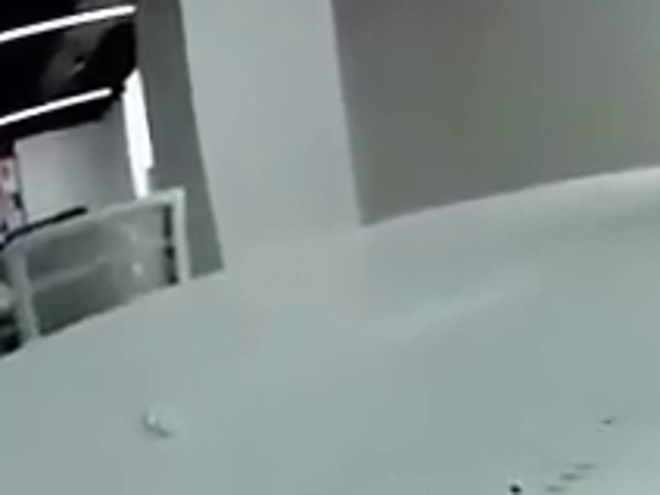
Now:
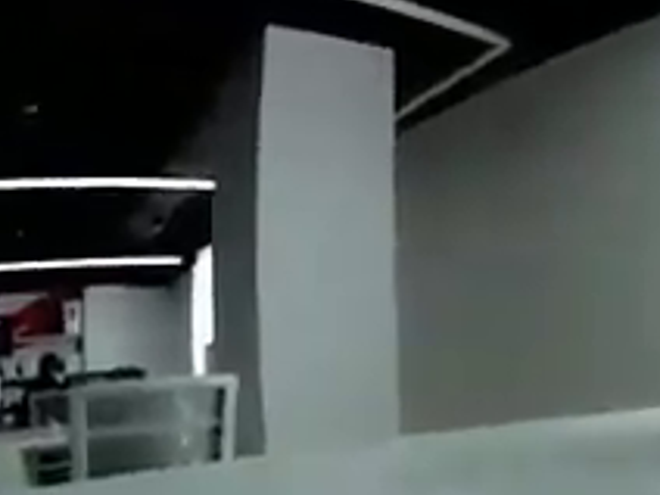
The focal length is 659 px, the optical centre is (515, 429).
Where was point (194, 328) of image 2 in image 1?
[132, 157]
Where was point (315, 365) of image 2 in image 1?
[264, 165]
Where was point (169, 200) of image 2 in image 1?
[88, 34]
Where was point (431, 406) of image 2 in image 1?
[389, 190]
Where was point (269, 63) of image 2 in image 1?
out of view
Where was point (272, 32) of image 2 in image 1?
out of view
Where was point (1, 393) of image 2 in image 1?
out of view
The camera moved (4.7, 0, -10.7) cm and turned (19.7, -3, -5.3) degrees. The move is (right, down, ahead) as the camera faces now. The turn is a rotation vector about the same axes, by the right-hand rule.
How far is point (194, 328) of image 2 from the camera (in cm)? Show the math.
Match in image 1: (132, 157)
Lens distortion: too large to triangulate
Depth by eye ~ 441.2 cm
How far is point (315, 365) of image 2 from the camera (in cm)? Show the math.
Match in image 1: (264, 165)
Lens distortion: too large to triangulate
Depth by eye ~ 253.4 cm
